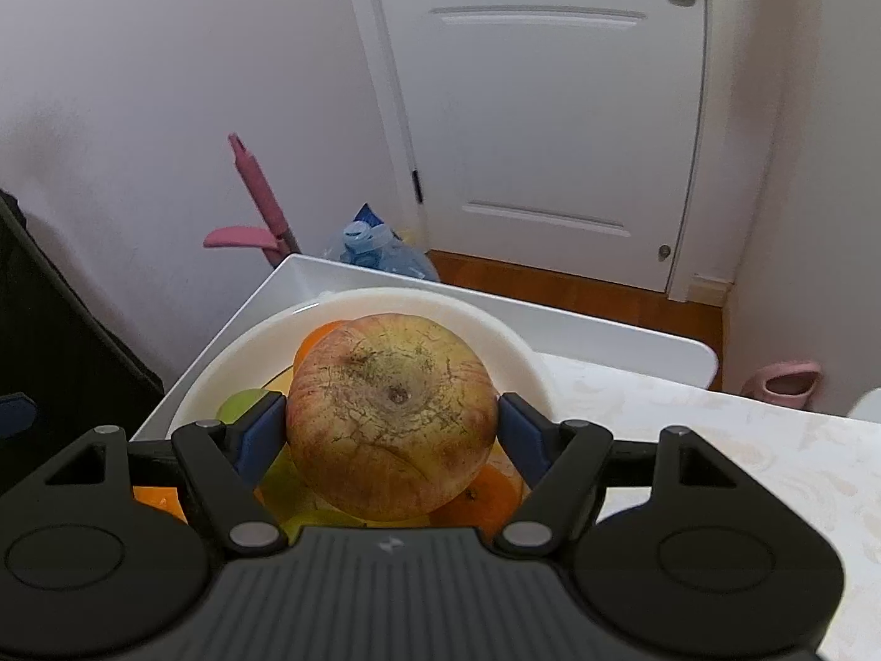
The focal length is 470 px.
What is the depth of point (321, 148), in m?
1.046
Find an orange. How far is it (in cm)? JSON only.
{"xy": [491, 498], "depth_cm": 17.4}
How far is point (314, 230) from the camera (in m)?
1.095
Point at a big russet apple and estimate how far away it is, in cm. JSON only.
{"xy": [390, 408], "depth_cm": 11.6}
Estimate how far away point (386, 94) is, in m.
1.175
